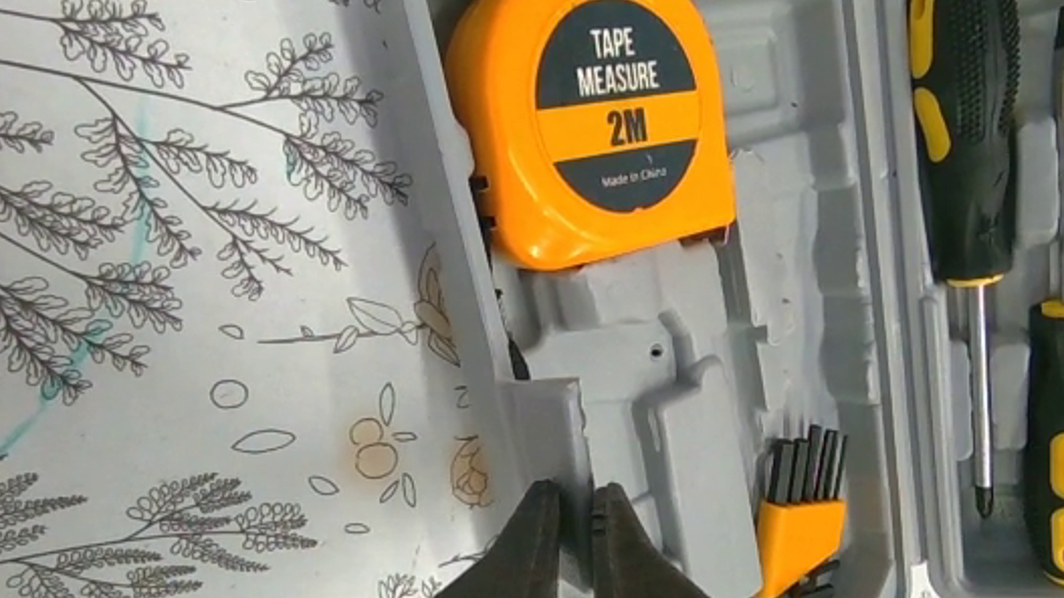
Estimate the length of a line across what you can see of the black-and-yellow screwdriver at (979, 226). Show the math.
Physical size ≈ 2.2 cm
Opposite edges: (927, 226), (1014, 226)
Size in the image = 1014 - 927 = 87 px
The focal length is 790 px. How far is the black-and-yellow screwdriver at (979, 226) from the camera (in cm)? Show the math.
Distance from the camera = focal length · physical size / size in the image = 790 · 2.2 / 87 = 20.0 cm
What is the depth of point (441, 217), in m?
0.145
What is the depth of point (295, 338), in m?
0.152
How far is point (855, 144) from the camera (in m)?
0.208
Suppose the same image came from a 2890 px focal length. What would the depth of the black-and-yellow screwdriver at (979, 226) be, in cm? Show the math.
Distance from the camera = focal length · physical size / size in the image = 2890 · 2.2 / 87 = 73.1 cm
